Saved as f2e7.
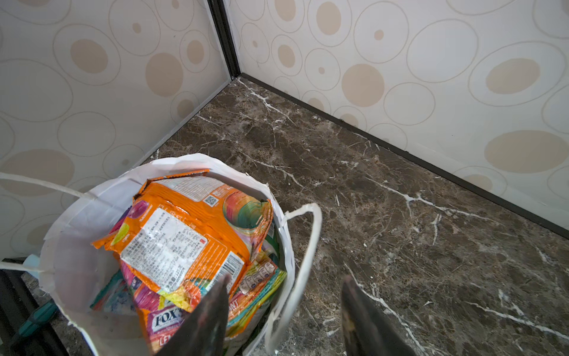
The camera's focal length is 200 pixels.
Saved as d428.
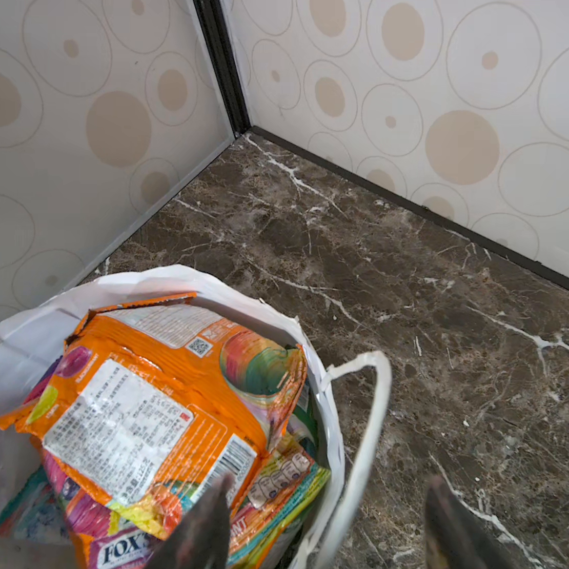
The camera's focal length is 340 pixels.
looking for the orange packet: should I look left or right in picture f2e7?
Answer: left
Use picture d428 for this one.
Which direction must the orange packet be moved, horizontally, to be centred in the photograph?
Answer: right
